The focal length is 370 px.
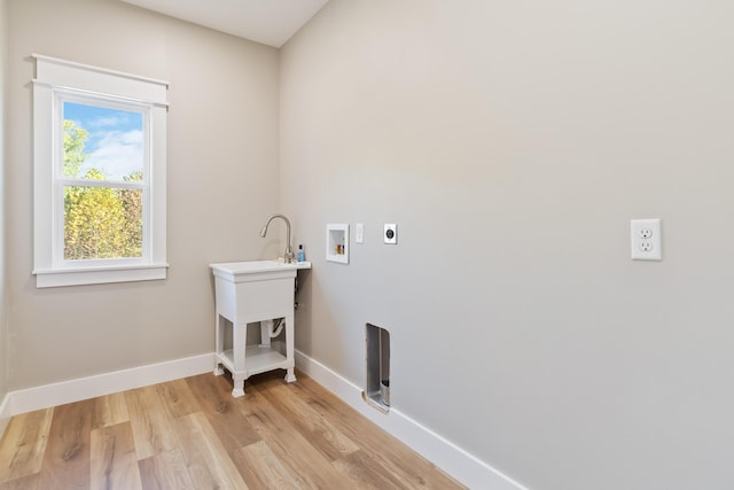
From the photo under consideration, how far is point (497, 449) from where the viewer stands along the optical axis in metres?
1.52

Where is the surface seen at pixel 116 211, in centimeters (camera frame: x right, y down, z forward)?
(-174, -23, 259)

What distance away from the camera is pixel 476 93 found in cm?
158

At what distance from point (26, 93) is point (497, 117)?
2.70 meters

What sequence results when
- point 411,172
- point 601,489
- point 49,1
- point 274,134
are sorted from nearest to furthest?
point 601,489 < point 411,172 < point 49,1 < point 274,134

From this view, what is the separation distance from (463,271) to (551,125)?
0.67 metres

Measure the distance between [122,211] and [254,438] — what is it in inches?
70.8

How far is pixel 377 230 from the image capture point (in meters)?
2.15

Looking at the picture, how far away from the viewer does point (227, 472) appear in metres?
1.73

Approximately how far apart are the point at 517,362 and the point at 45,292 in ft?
9.00

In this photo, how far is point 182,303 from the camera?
280 centimetres

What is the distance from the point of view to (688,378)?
1.03 meters

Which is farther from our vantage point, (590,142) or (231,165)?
(231,165)

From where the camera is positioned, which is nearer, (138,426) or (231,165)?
(138,426)

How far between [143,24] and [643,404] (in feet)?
11.4

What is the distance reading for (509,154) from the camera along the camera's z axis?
1.45 m

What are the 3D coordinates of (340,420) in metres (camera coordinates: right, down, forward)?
(-0.16, 1.03, 2.19)

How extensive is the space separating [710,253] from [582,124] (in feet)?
1.73

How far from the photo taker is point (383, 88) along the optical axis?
2.09m

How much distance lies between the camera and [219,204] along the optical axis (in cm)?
295

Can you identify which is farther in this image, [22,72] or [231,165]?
[231,165]

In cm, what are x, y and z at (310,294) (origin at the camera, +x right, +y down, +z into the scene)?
(-43, 37, 283)

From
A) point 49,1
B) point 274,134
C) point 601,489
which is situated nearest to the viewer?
point 601,489
